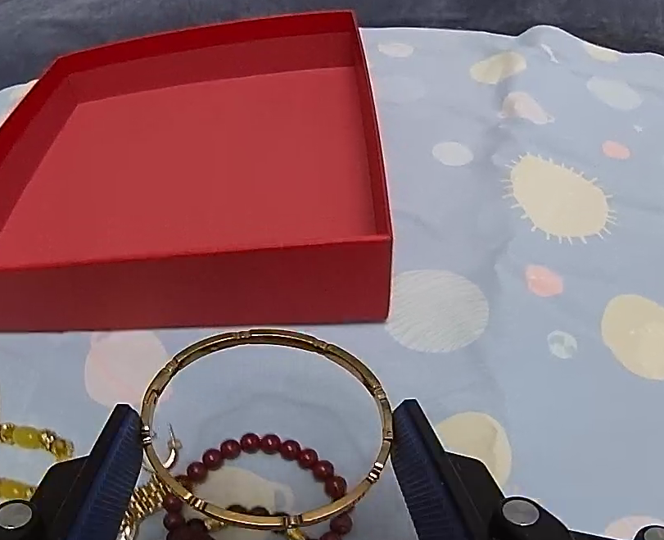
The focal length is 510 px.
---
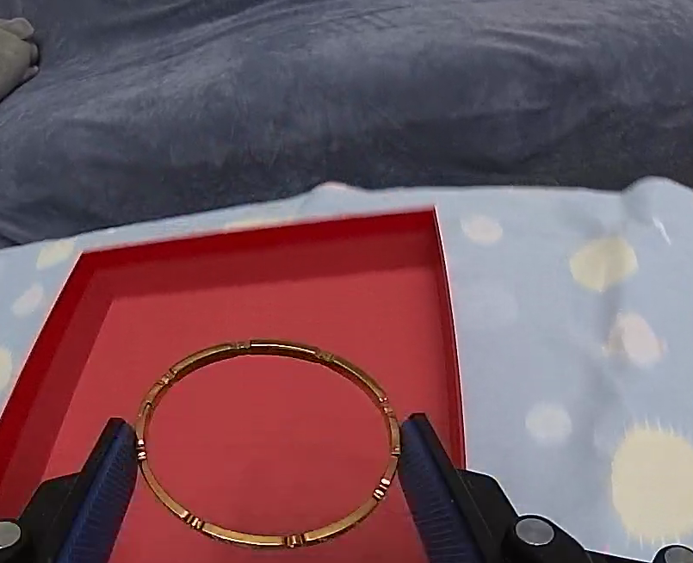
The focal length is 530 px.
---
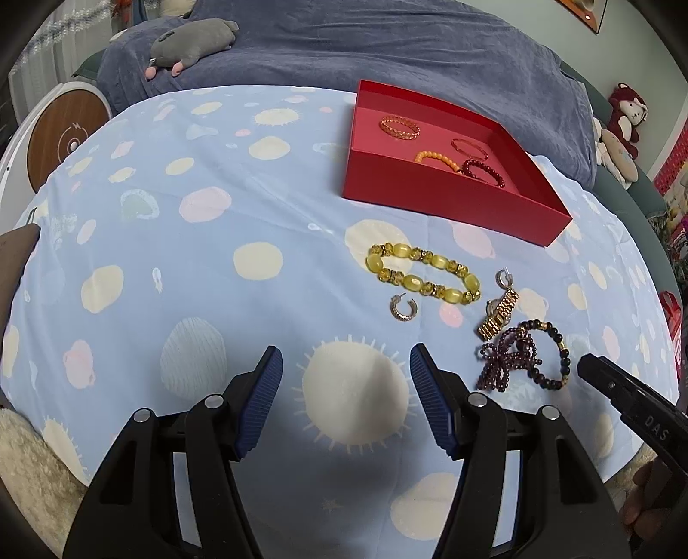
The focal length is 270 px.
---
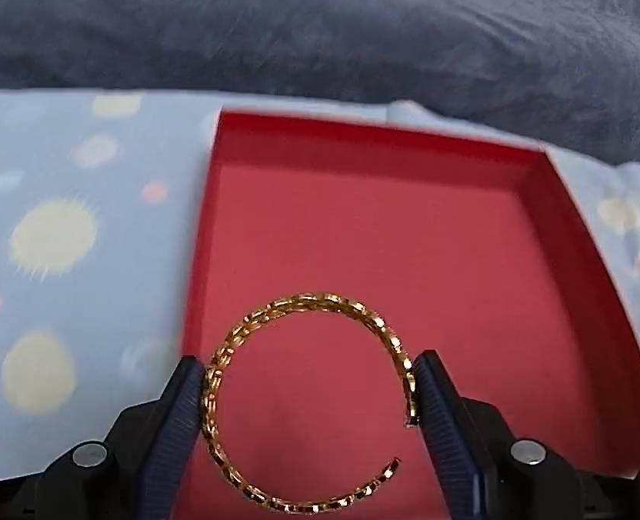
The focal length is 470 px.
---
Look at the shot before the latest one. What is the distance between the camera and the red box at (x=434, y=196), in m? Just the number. 0.205
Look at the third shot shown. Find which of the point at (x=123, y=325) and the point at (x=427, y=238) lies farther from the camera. point at (x=427, y=238)
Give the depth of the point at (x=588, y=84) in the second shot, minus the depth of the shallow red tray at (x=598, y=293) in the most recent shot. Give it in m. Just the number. 0.451
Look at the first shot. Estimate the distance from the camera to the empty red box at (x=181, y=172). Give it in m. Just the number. 0.297
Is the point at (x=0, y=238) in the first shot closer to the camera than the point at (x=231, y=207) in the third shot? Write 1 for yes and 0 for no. 0
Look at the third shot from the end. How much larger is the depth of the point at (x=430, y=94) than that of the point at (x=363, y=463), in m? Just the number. 0.493
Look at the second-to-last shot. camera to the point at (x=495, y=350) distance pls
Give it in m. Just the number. 0.156
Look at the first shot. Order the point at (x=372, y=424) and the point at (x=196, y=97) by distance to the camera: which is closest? point at (x=372, y=424)
